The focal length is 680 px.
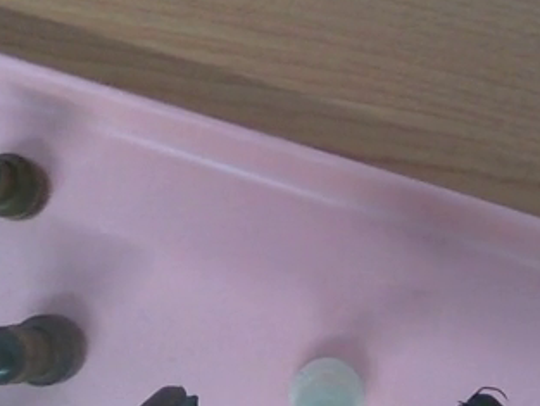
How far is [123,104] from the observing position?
0.15 metres

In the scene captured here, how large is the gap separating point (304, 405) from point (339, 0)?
0.321 feet

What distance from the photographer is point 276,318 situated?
0.15m

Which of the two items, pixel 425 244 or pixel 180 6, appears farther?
pixel 180 6

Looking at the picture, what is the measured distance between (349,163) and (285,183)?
0.059ft

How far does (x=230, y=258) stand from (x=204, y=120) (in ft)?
0.10

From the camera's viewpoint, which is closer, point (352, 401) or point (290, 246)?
point (352, 401)

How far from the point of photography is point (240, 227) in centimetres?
15.7

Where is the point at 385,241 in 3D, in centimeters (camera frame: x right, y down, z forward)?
(2.6, 0.9, 15.3)

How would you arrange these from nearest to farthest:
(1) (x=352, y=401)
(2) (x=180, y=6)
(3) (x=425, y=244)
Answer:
(1) (x=352, y=401)
(3) (x=425, y=244)
(2) (x=180, y=6)

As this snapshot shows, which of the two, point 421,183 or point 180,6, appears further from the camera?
point 180,6

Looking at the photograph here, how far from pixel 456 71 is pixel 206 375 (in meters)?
0.09

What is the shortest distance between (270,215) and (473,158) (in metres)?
0.05

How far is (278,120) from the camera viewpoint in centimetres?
16.4

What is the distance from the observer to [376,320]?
5.92 inches

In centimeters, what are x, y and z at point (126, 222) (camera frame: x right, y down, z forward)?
(-3.3, 0.4, 16.0)

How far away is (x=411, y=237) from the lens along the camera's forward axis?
152 mm

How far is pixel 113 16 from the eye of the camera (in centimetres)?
17.3

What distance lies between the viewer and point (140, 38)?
0.562 feet

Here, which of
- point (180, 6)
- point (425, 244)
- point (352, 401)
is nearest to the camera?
point (352, 401)

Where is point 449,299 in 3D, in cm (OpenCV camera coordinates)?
(4.0, 2.2, 14.9)

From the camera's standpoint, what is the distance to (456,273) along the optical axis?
150 millimetres

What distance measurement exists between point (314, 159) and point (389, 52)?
3.8cm
